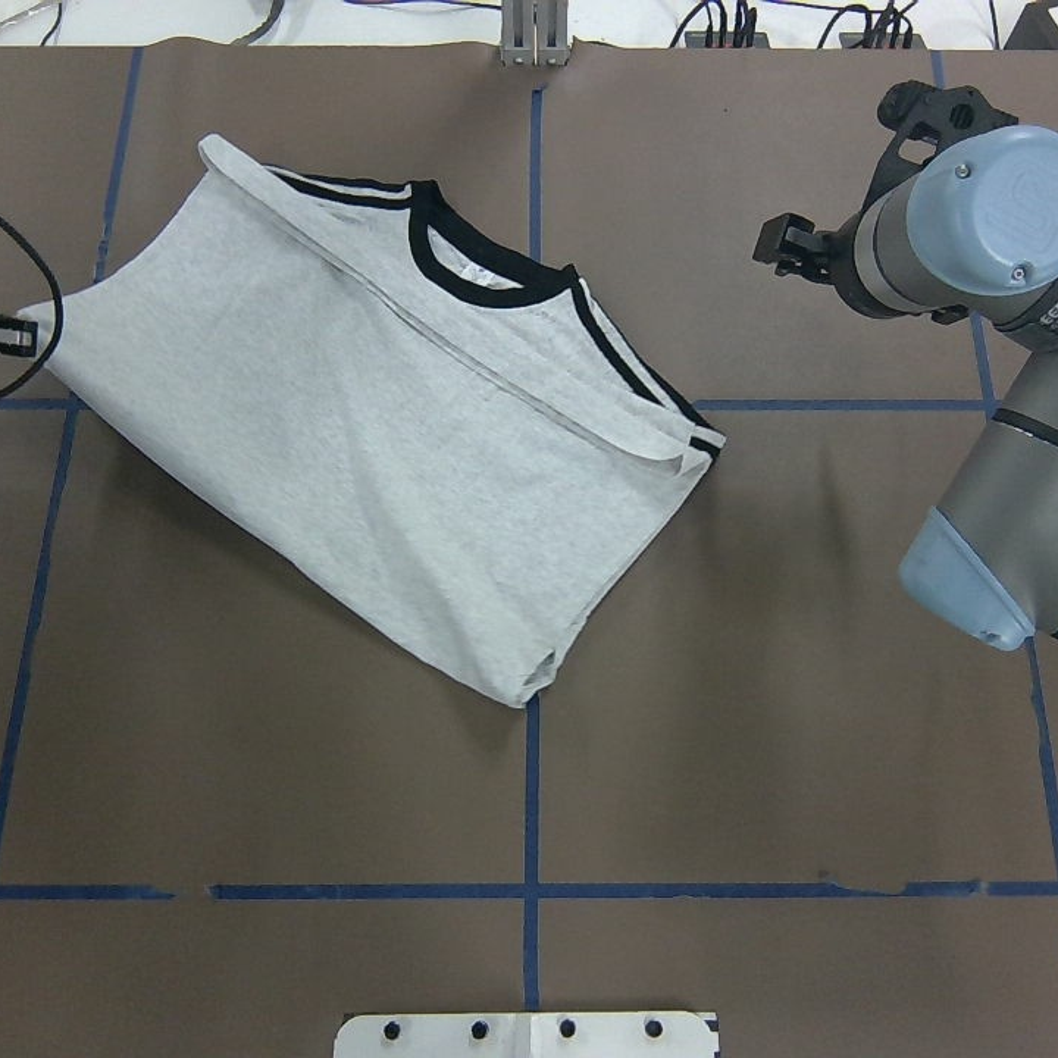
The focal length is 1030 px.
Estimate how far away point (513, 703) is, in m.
0.79
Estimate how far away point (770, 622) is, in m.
0.83
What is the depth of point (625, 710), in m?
0.80
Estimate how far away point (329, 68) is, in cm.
102.7
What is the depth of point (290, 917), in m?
0.75
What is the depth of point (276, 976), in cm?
73.6
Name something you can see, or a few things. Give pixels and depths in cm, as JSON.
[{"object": "aluminium frame post", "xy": [534, 33], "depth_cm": 99.1}]
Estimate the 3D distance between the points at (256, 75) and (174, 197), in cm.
16.4
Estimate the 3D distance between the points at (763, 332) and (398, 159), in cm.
38.7
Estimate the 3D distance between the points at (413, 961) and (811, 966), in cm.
28.6
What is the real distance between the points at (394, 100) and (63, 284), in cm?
36.1
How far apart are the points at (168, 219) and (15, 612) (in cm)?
38.0
